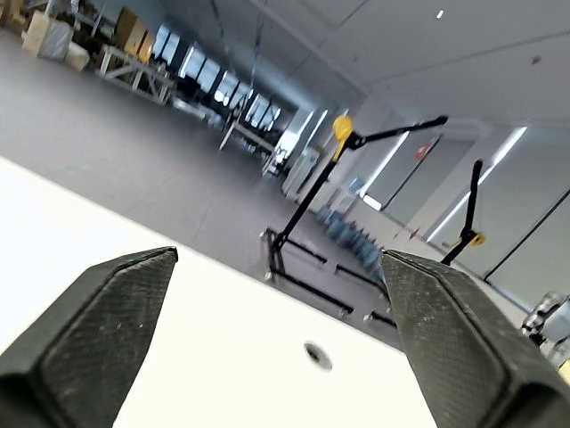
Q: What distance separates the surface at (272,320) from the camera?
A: About 46.0cm
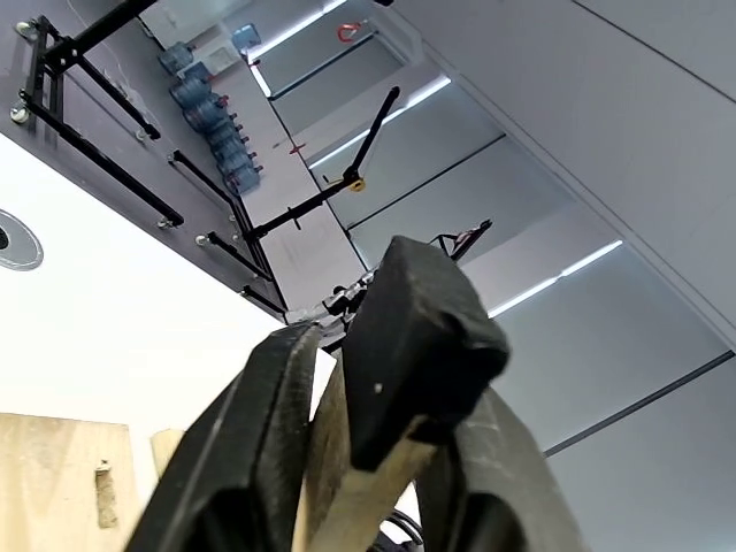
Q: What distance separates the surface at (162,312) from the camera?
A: About 40.9cm
